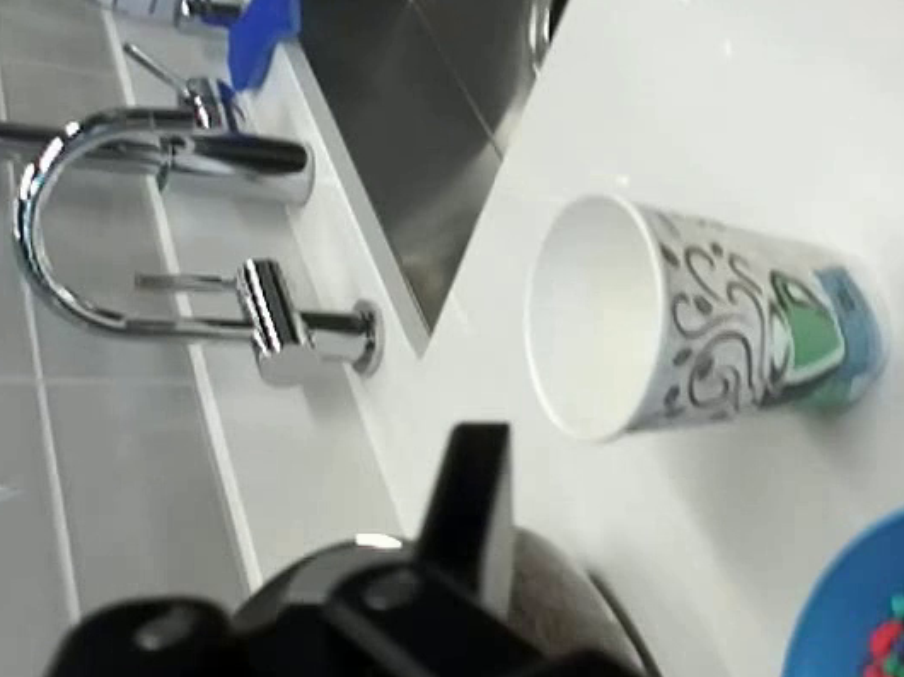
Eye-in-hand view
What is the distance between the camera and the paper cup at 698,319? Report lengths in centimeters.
Approximately 40.1 centimeters.

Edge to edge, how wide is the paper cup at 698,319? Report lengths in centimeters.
Approximately 7.0 centimeters.

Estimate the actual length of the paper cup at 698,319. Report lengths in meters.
Approximately 0.122 meters.

